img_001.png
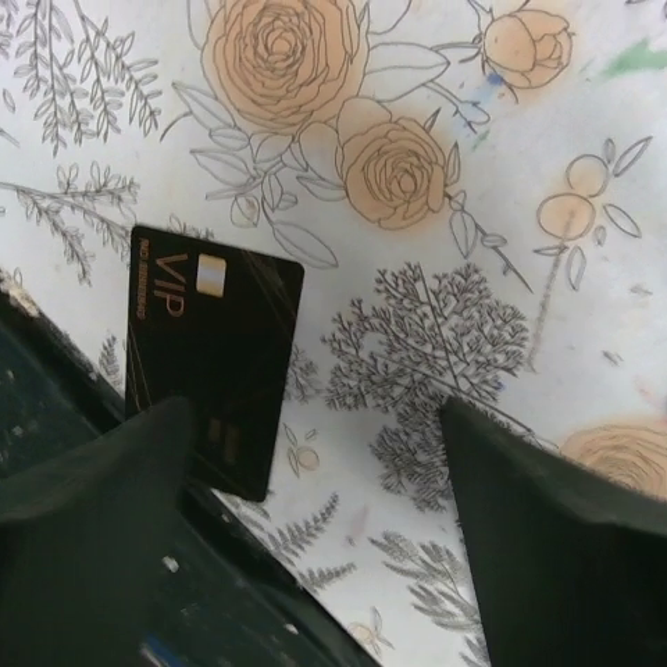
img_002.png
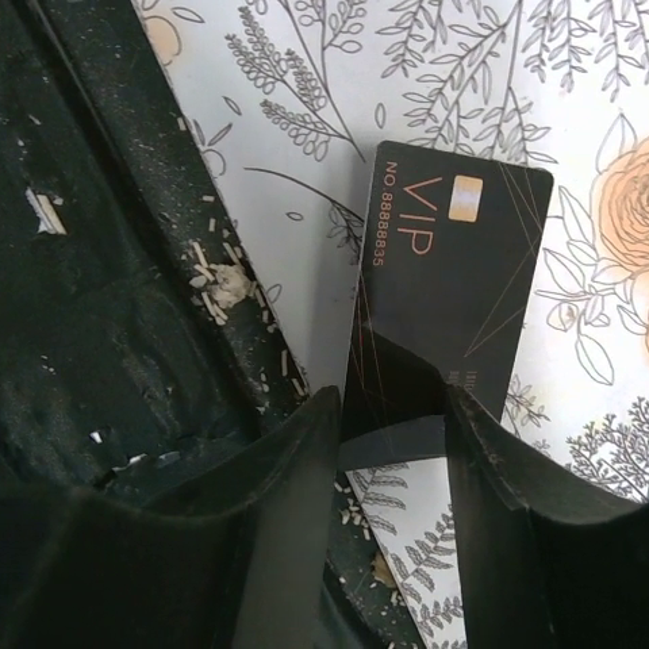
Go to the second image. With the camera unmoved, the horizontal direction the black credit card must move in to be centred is left.
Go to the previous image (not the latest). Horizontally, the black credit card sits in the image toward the left.
